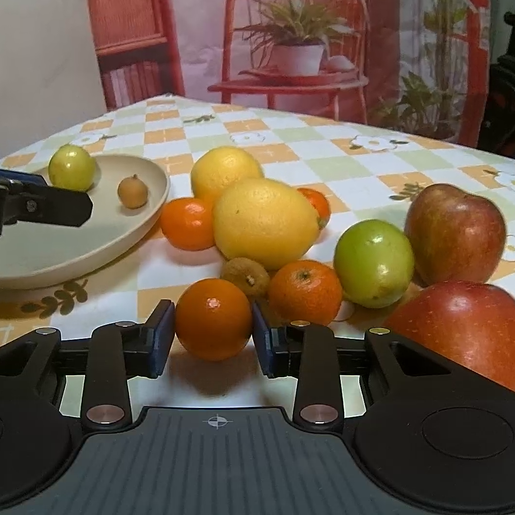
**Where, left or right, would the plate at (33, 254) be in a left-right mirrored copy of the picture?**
right

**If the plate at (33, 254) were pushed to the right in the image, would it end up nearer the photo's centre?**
yes

